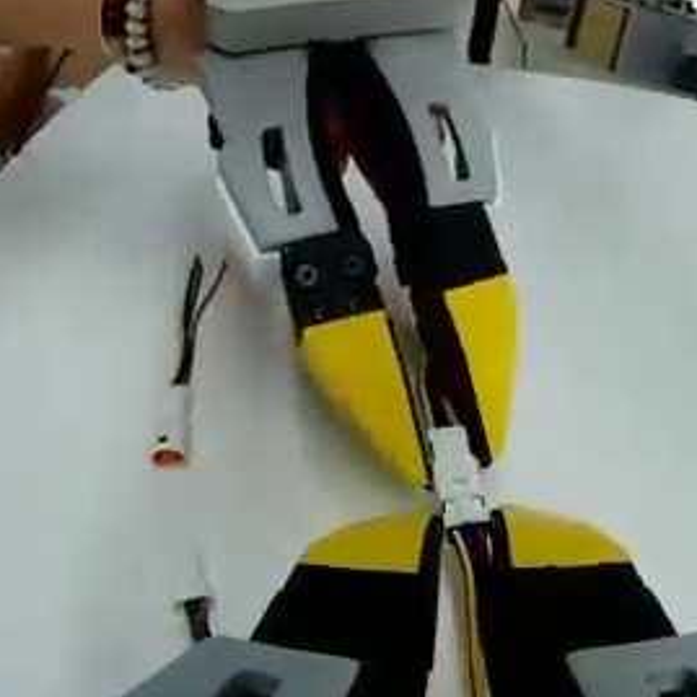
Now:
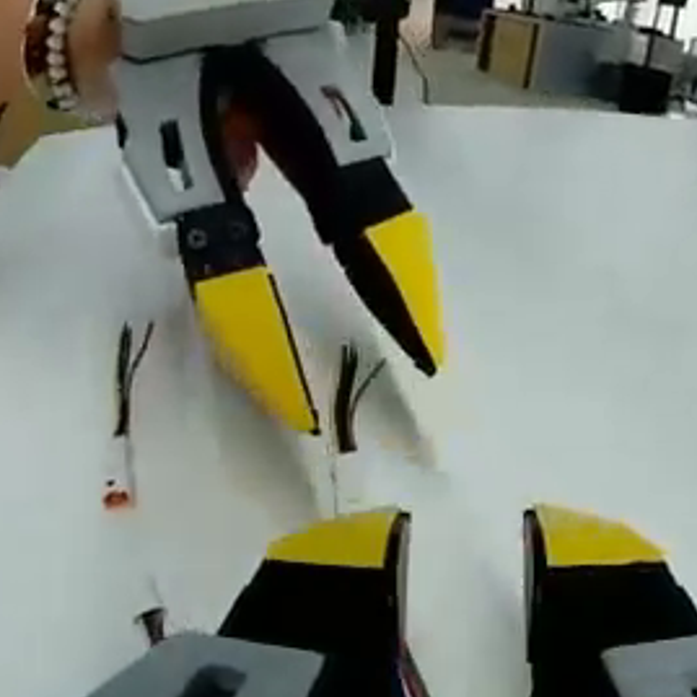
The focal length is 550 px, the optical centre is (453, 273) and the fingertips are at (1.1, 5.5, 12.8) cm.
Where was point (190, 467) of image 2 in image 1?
[258, 429]
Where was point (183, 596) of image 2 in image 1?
[234, 568]
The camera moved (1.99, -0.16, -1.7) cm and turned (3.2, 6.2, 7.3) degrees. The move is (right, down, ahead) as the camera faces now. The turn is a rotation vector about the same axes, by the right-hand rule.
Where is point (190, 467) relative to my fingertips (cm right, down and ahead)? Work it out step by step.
Same point in image 1: (258, 429)
Lens distortion: too large to triangulate
Estimated depth ~ 16.6 cm
Right of the camera ~ -9.1 cm
Down from the camera ~ 6.7 cm
From the fingertips = (right, down, depth) - fingertips = (-9.1, 6.7, 16.6) - (1.1, 5.5, 12.8) = (-10.2, 1.2, 3.8) cm
Is that point where the fingertips would close? no
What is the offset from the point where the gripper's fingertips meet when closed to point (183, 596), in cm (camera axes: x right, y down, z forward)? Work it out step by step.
Same point in image 1: (234, 568)
Lens distortion: too large to triangulate
Estimated depth ~ 12.4 cm
Right of the camera ~ -7.8 cm
Down from the camera ~ 9.3 cm
From the fingertips = (right, down, depth) - fingertips = (-7.8, 9.3, 12.4) - (1.1, 5.5, 12.8) = (-8.9, 3.8, -0.4) cm
Is that point where the fingertips would close? no
